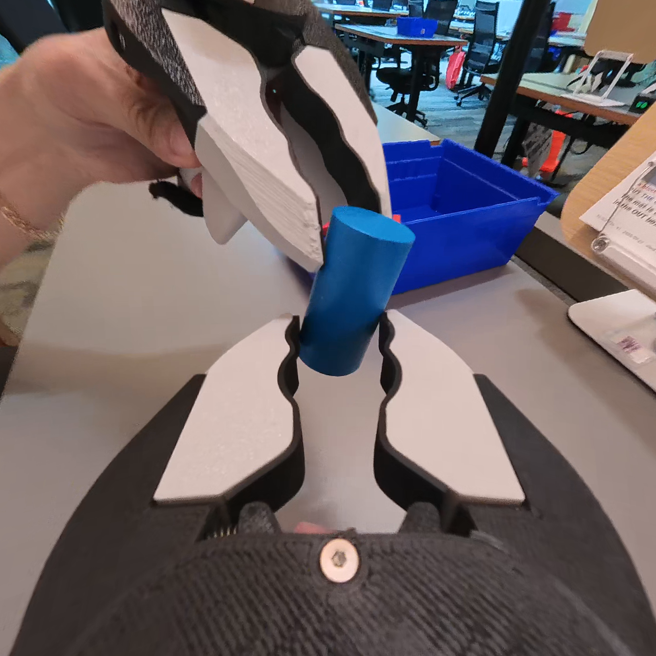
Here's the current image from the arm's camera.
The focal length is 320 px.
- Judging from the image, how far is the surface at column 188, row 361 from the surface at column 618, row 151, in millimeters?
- The distance is about 455 mm.
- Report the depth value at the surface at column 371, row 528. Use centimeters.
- Roughly 21.5 cm from the viewpoint.
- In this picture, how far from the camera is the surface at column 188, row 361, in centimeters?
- Close to 31.0 cm.
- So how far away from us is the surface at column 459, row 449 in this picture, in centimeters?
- Somewhere near 7.0 cm.
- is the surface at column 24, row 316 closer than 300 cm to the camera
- yep
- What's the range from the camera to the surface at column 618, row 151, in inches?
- The camera is 11.9 in from the surface at column 618, row 151.
